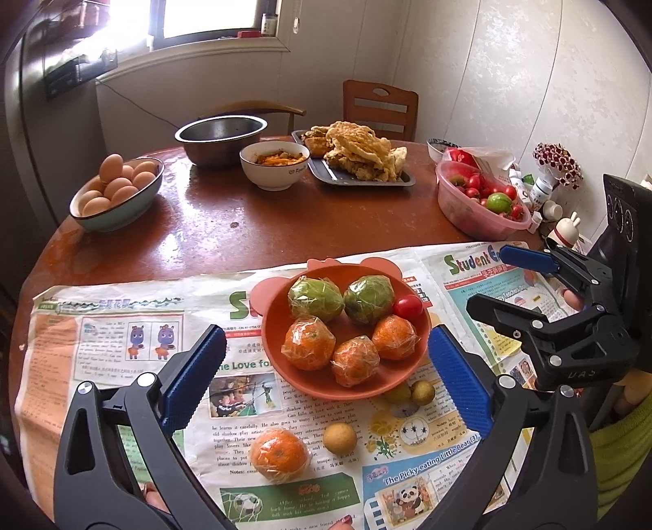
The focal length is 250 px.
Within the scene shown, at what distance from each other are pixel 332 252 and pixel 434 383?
0.632ft

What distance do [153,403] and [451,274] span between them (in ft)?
1.122

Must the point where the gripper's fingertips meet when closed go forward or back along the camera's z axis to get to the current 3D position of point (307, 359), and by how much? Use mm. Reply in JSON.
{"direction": "forward", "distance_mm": 51}

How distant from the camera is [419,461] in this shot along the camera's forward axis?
15.1 cm

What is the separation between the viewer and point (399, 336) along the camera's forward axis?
0.198 meters

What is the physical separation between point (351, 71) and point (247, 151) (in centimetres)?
106.2

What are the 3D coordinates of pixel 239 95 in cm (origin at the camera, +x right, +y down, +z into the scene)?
(-39.9, -76.6, 92.9)

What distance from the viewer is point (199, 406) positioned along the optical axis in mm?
164

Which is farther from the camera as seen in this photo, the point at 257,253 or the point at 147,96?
the point at 147,96

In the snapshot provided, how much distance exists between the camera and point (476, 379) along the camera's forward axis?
0.227 ft

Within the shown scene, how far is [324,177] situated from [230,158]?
0.178 meters

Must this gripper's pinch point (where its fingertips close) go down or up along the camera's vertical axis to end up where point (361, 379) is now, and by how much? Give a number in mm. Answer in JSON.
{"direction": "down", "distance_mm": 58}

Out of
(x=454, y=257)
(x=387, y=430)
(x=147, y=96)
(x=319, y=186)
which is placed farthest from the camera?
(x=147, y=96)

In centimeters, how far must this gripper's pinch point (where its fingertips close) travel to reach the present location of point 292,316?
9.8

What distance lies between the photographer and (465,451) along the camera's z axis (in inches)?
6.08

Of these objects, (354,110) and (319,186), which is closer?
(319,186)

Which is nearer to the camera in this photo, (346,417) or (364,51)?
(346,417)

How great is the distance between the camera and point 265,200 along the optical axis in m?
0.374

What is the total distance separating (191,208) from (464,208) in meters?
0.429

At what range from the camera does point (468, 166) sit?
0.447m

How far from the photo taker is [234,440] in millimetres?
151

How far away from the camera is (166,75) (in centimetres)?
69.0

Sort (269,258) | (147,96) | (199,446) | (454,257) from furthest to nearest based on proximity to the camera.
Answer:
(147,96)
(454,257)
(269,258)
(199,446)

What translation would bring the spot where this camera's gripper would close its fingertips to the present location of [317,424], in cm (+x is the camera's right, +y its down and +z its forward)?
(-0.7, 9.7, 4.2)

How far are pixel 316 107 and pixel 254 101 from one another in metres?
0.320

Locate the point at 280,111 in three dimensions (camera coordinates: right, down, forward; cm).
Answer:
(-20.8, -69.2, 100.1)

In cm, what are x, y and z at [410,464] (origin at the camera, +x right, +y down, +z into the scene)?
(7.0, 17.0, 14.9)
